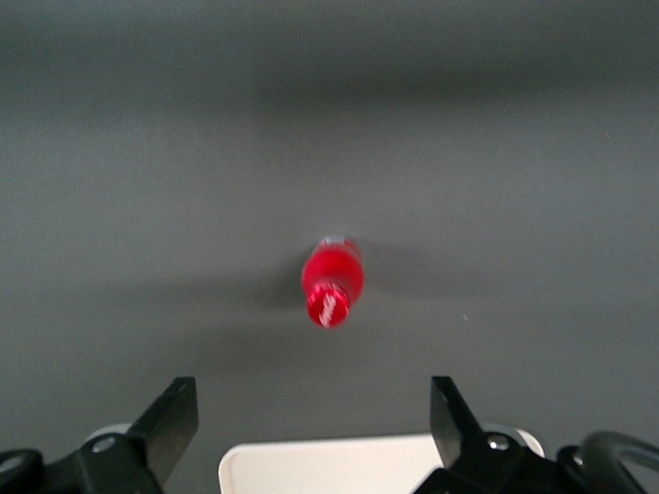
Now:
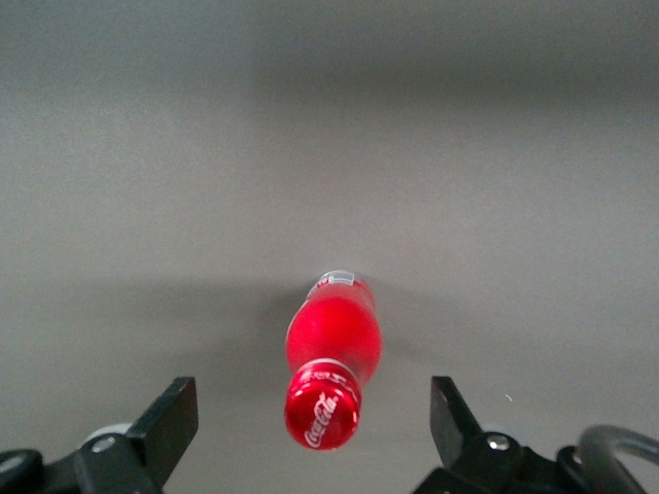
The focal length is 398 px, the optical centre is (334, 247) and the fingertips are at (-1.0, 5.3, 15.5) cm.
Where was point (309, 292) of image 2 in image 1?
[312, 253]
